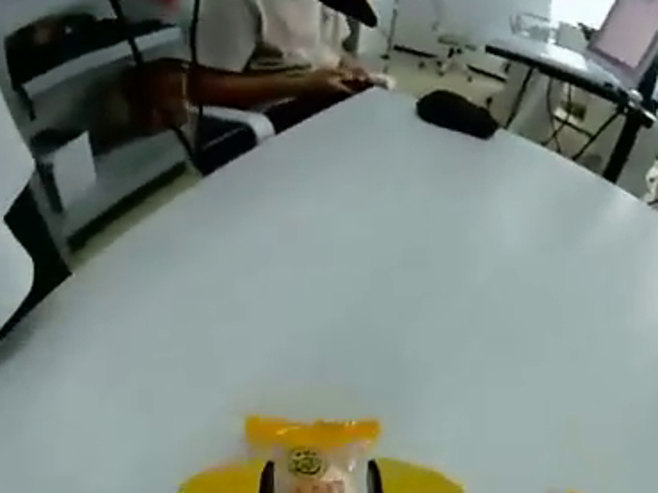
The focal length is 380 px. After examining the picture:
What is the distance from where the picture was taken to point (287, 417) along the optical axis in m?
0.151

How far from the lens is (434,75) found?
3.352 m

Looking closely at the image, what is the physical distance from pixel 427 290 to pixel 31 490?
9.39 inches

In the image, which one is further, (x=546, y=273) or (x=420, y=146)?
(x=420, y=146)

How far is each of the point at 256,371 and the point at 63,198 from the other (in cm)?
142.7

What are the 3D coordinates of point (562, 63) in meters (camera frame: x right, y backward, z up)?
(0.357, -0.450, 0.294)

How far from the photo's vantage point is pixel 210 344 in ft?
0.579

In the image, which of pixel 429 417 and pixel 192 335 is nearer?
pixel 429 417

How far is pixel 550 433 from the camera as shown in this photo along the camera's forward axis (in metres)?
0.148

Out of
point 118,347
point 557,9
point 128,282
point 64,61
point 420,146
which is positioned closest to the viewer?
point 118,347

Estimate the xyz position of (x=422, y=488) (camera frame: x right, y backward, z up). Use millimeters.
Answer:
(24, -78, -60)

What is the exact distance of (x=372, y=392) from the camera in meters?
0.164

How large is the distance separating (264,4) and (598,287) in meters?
0.862

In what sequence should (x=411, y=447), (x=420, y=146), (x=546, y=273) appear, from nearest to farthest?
(x=411, y=447) < (x=546, y=273) < (x=420, y=146)

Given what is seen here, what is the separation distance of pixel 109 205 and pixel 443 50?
3.738 meters

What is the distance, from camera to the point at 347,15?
0.196 metres

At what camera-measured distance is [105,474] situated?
0.119 m

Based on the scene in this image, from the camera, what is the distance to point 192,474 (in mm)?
127

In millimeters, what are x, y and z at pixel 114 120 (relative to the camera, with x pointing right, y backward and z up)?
(-932, -1402, 581)

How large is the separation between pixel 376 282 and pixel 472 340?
0.212 ft

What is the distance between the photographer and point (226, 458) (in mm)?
134

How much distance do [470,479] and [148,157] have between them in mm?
1717

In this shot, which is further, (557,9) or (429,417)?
(557,9)
